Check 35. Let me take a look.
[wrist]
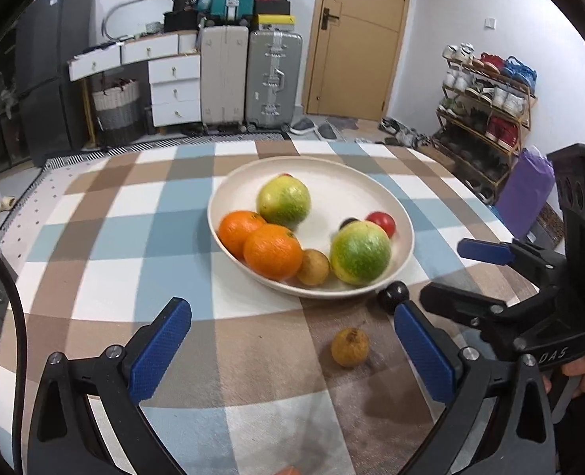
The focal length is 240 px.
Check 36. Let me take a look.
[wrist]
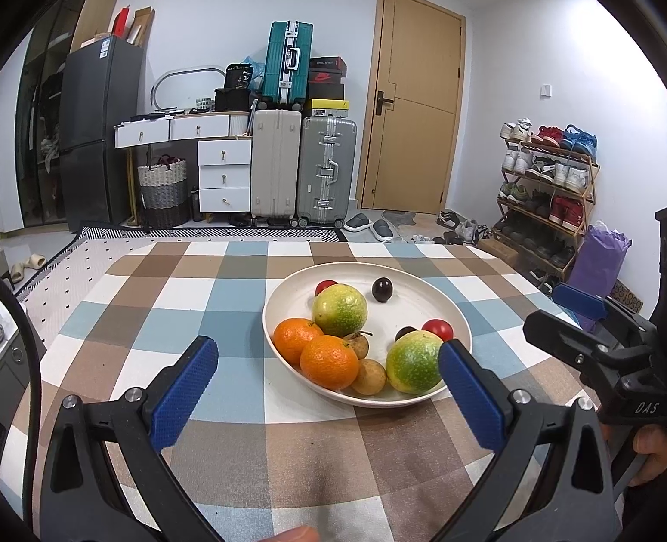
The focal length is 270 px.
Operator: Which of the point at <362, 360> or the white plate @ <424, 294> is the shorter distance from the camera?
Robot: The point at <362, 360>
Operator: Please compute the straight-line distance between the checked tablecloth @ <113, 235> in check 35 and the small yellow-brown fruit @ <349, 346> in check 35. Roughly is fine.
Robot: 237 millimetres
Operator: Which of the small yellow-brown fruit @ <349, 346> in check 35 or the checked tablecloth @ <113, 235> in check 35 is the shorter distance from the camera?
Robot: The small yellow-brown fruit
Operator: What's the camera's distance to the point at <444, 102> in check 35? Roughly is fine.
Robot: 1229 millimetres
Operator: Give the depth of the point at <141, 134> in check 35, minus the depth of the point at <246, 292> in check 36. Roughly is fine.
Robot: 1096 millimetres
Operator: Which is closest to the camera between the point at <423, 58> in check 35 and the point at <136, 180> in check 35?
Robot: The point at <136, 180> in check 35
